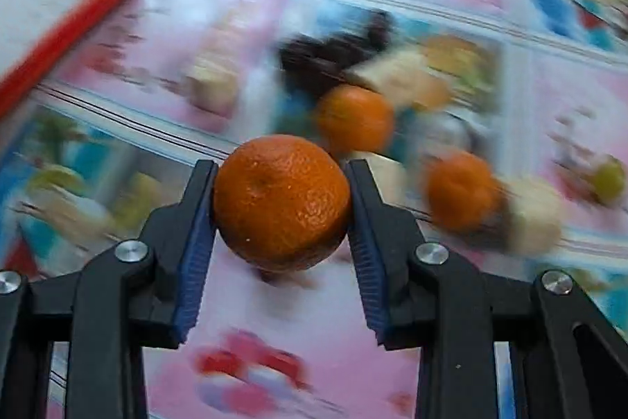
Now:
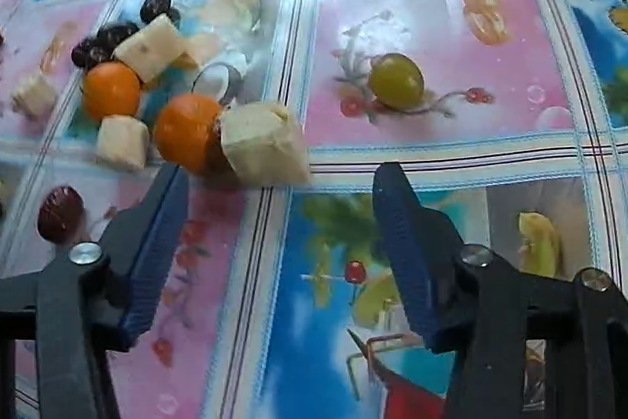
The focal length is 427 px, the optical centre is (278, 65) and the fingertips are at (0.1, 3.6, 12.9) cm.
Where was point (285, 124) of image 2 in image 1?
[563, 205]
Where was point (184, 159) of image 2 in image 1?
[460, 216]
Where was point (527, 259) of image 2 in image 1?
out of view
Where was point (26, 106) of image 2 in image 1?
[209, 94]
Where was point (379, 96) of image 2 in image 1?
[595, 188]
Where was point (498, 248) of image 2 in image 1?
out of view
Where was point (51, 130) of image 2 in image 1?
[241, 132]
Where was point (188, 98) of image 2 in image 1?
[454, 153]
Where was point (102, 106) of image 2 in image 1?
[354, 135]
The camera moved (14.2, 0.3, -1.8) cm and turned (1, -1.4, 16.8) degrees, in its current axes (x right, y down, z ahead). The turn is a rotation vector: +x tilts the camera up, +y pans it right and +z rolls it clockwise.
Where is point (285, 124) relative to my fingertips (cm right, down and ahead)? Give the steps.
In image 1: (563, 205)
Lens distortion: too large to triangulate
Depth by eye ≈ 16.6 cm
Right of the camera = (x − centre x) × depth / focal length = (285 − 278) × 16.6 / 427 = 0.3 cm
Down from the camera = (y − centre y) × depth / focal length = (124 − 65) × 16.6 / 427 = 2.3 cm
Offset = (right, down, depth) − fingertips = (0.3, 2.3, 16.6) − (0.1, 3.6, 12.9) = (0.2, -1.3, 3.7) cm
Is that point where the fingertips would close? no
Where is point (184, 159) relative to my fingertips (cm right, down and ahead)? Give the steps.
In image 1: (460, 216)
Lens distortion: too large to triangulate
Depth by eye ≈ 18.1 cm
Right of the camera ≈ -4.2 cm
Down from the camera ≈ 4.1 cm
Offset = (right, down, depth) − fingertips = (-4.2, 4.1, 18.1) − (0.1, 3.6, 12.9) = (-4.3, 0.5, 5.2) cm
Is that point where the fingertips would close? no
